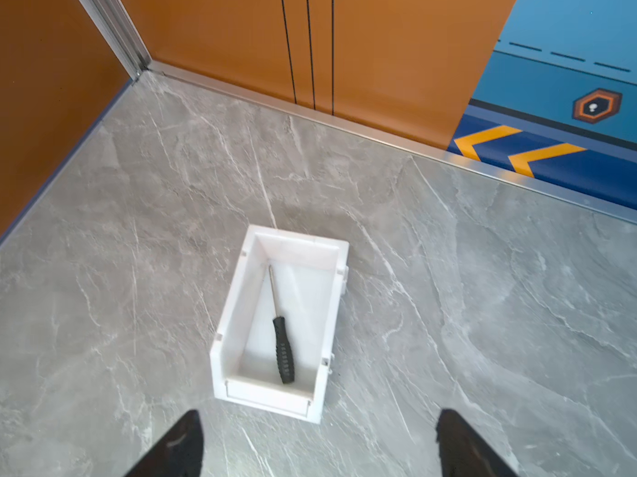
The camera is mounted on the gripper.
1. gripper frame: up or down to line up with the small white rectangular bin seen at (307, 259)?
down
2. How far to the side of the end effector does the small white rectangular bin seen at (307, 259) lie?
left: 1.4 cm
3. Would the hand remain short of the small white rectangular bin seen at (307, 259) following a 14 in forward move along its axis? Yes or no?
no
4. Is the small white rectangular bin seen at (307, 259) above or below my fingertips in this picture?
above
